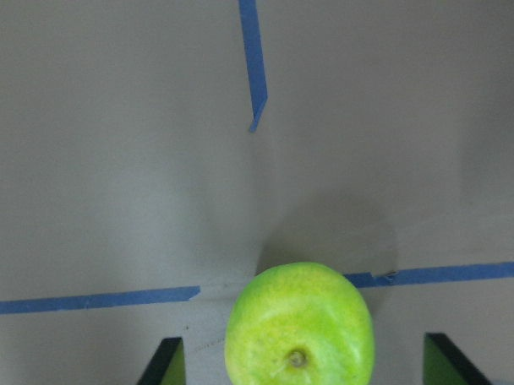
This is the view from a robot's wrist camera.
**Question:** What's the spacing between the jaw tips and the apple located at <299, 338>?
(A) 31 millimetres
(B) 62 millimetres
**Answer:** (A)

